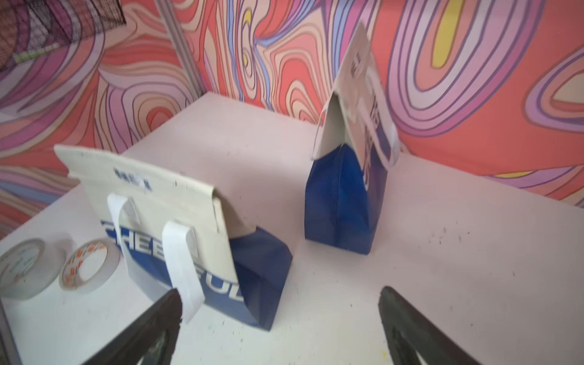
Is the tool tip left of the bag lettered CHEERFUL at <177, 221>? Answer in JSON.
Answer: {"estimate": false}
How far back from the lens is the bag lettered CHEERFUL at <177, 221> (centimetres)? Answer in JSON.
Answer: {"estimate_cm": 17.5}
